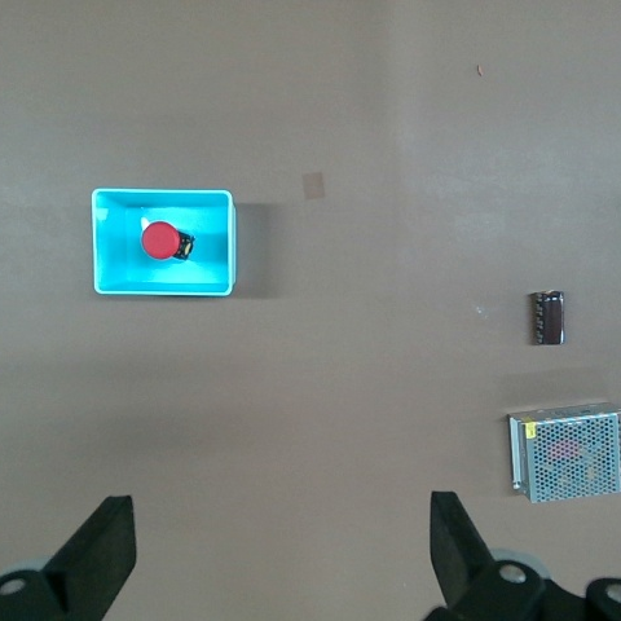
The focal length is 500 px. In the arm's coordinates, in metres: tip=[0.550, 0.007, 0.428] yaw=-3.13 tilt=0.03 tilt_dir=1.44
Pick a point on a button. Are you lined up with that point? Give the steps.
Button: pixel (161, 238)
Going straight down, the gripper lands at: (310, 327)
Error right in the picture ~ -0.148 m
Error up in the picture ~ 0.105 m
Picture right, in the arm's axes = (cos(yaw), sin(yaw)) = (cos(-3.13), sin(-3.13)) = (-1.000, -0.012)
Picture up, in the arm's axes = (-sin(yaw), cos(yaw)) = (0.012, -1.000)
Move = error right * picture right + error up * picture up = -0.148 * (-1.000, -0.012) + 0.105 * (0.012, -1.000) = (0.149, -0.103) m
Goal = tip + move = (0.550, 0.007) + (0.149, -0.103) = (0.699, -0.096) m
Length of the move = sqrt(0.149**2 + (-0.103)**2) = 0.181 m
Lined up (within 0.02 m)? 0.181 >= 0.02, so no
